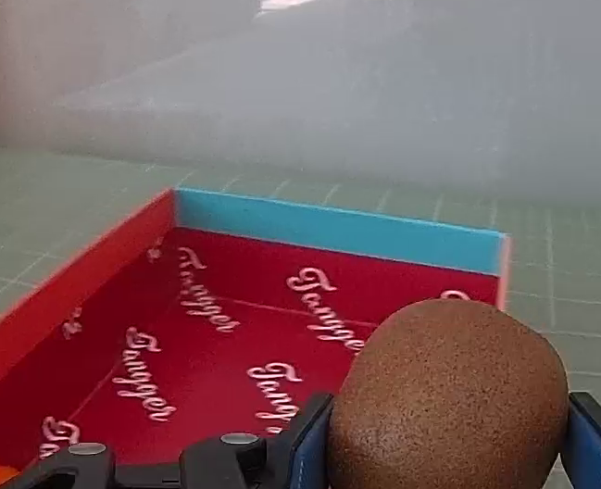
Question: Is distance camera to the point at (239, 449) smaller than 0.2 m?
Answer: Yes

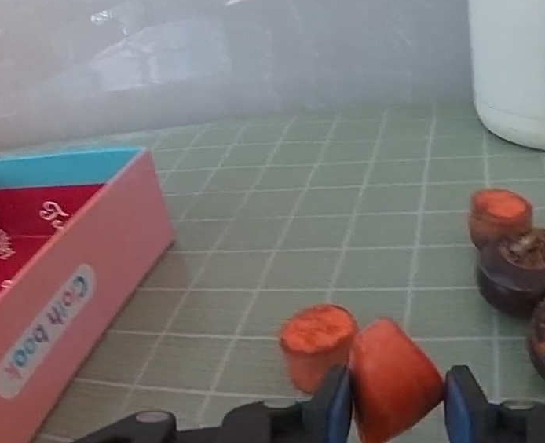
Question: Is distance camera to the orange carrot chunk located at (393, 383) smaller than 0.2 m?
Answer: Yes

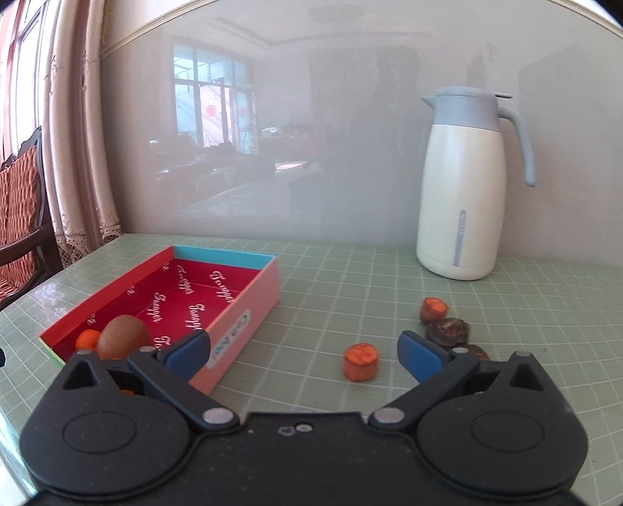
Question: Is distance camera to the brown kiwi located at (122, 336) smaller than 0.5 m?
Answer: Yes

